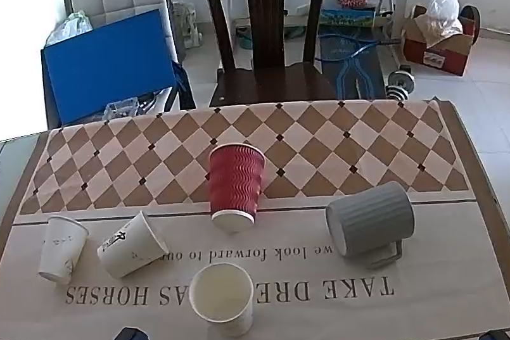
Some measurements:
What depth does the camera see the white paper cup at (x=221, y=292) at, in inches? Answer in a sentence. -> The camera is separated from the white paper cup at (x=221, y=292) by 18 inches.
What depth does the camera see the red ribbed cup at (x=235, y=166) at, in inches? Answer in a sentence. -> The camera is separated from the red ribbed cup at (x=235, y=166) by 22 inches.
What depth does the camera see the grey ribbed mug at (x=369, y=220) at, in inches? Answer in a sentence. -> The camera is separated from the grey ribbed mug at (x=369, y=220) by 20 inches.
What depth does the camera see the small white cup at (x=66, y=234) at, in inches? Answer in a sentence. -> The camera is separated from the small white cup at (x=66, y=234) by 20 inches.
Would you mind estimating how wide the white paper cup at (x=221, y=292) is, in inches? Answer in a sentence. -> The real width of the white paper cup at (x=221, y=292) is roughly 3 inches.
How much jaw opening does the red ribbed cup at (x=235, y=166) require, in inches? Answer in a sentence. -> The real-world width of the red ribbed cup at (x=235, y=166) is close to 3 inches.
